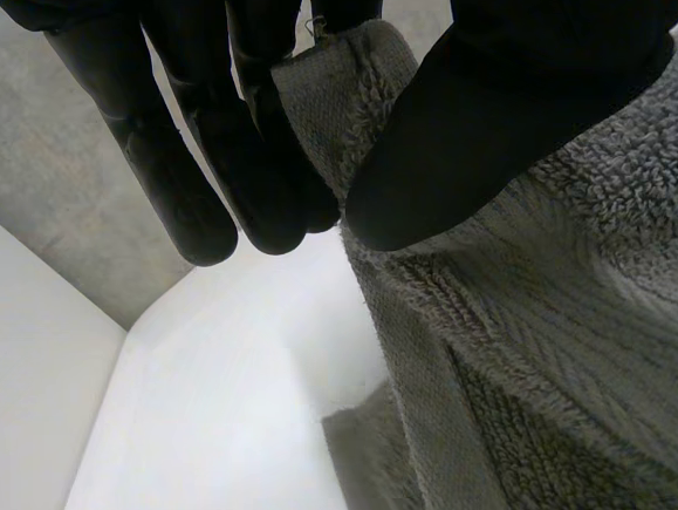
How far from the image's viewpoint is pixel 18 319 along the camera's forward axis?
43.8 centimetres

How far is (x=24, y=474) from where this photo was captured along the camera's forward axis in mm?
330

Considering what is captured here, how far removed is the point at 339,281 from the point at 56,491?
269mm

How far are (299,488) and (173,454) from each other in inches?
5.04

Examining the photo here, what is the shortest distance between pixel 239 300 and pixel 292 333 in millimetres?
122

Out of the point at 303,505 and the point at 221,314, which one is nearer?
the point at 303,505

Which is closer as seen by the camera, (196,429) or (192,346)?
(196,429)

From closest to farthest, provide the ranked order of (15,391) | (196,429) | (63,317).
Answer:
(196,429)
(15,391)
(63,317)

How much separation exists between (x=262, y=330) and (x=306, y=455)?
0.140 m

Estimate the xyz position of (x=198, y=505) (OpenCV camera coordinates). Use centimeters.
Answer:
(-7.4, 13.2, 23.8)

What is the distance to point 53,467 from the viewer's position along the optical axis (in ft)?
1.163

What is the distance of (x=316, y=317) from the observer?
30.7cm

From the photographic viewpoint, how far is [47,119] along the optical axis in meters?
0.506

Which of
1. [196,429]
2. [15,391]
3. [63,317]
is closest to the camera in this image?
[196,429]

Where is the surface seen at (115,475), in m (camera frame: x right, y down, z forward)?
(-0.160, 0.158, 0.322)

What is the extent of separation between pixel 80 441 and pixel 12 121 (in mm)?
355

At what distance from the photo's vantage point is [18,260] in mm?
501

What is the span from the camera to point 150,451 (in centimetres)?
31.3

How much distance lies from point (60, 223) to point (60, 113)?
0.129m

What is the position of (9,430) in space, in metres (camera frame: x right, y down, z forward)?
(-0.254, 0.136, 0.345)

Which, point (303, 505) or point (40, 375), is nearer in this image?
point (303, 505)

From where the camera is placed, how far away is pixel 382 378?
8.77 inches

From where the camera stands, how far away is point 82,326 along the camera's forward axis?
1.697ft
